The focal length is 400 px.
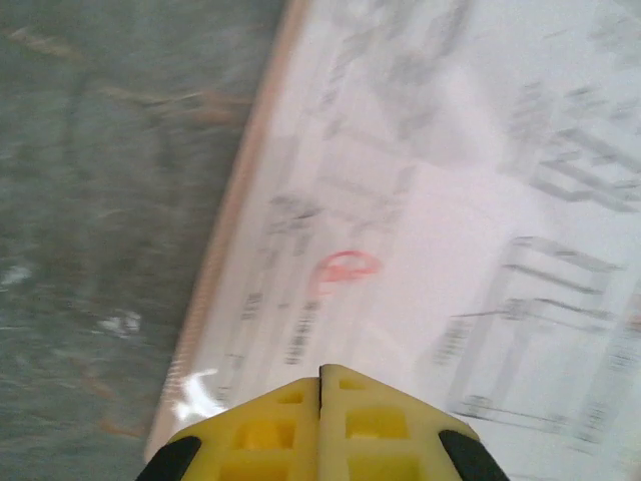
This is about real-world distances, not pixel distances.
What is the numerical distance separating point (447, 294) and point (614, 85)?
0.093 meters

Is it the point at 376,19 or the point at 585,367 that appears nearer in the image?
the point at 376,19

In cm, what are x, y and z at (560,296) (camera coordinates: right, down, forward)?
(9.4, 2.1, 15.0)

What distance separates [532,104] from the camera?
130 mm

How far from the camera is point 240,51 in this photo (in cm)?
10.9

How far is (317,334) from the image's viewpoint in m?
0.127

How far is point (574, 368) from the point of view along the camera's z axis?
0.159 metres

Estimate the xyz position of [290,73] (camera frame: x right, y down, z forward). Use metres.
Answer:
(-0.007, -0.048, 0.112)

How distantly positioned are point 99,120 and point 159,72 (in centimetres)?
2.1

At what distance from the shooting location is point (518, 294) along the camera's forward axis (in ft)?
0.471

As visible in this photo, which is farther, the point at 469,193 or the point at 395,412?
the point at 469,193

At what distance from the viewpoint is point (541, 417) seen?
0.515ft

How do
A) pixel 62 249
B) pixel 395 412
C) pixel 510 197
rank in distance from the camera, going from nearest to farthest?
1. pixel 395 412
2. pixel 62 249
3. pixel 510 197

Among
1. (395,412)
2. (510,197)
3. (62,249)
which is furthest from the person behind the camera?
(510,197)

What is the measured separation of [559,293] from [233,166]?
12.9cm

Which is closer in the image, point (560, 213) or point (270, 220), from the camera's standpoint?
point (270, 220)

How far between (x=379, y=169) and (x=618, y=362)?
13.8cm

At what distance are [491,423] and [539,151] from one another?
0.336 feet

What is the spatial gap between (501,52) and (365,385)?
11.0cm

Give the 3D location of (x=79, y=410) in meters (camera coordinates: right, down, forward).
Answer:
(-0.072, 0.051, 0.118)

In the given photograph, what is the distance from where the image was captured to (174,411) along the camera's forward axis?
0.125 meters

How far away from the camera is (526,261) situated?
0.464 ft

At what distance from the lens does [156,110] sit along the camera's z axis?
4.21 inches
